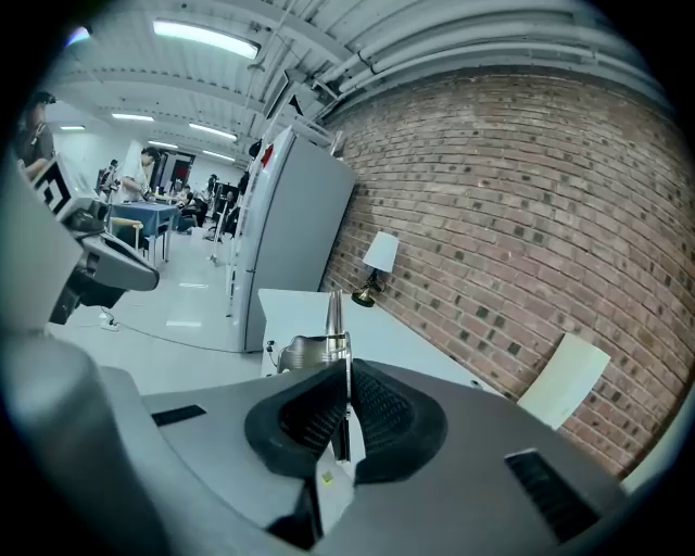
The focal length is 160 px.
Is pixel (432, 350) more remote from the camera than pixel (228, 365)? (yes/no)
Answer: No
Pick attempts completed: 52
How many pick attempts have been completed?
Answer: 52 pick attempts have been completed.
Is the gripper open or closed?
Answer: It looks closed or nearly closed.
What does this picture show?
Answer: A fisheye view from a gripper shows a white table with a small lamp beside a brick wall, a tall grey cabinet or fridge, and people in a bright room behind.
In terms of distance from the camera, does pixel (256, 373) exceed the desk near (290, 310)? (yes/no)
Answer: Yes
